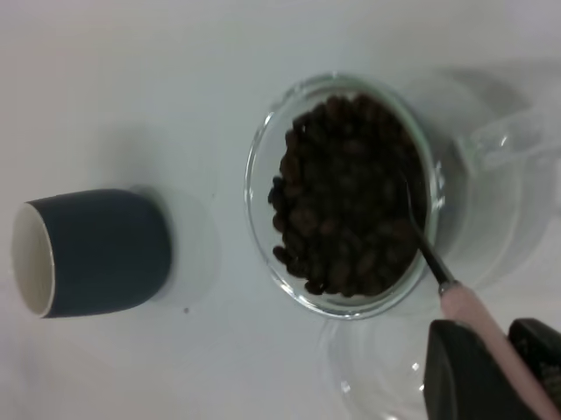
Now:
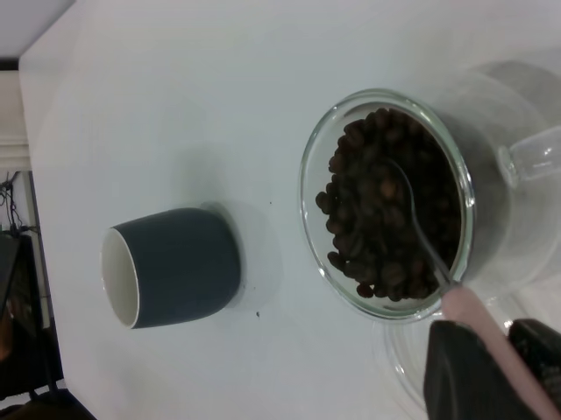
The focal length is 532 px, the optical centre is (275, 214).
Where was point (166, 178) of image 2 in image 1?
[94, 155]
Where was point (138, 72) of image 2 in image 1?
[72, 34]
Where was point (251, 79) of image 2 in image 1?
[202, 55]
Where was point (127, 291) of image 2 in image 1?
[39, 276]
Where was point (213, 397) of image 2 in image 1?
[126, 396]
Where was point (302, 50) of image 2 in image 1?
[264, 30]
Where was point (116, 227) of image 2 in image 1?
[31, 203]
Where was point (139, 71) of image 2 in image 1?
[73, 33]
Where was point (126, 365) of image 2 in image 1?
[29, 354]
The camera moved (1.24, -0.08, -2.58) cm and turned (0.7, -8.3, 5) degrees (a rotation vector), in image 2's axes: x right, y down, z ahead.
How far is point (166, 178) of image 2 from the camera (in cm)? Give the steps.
In image 1: (94, 155)
Lens distortion: small
Without the rotation = (94, 155) rotated by (-0.7, 8.3, -5) degrees = (173, 176)
Parallax in x = 173 - 166 = 7 px, too small to triangulate
Estimated depth ≈ 51.2 cm
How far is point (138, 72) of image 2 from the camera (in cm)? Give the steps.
In image 1: (72, 34)
Lens distortion: small
Without the rotation = (72, 34) rotated by (-0.7, 8.3, -5) degrees = (143, 63)
Parallax in y = 63 - 72 = -9 px, too small to triangulate
Estimated depth ≈ 52.4 cm
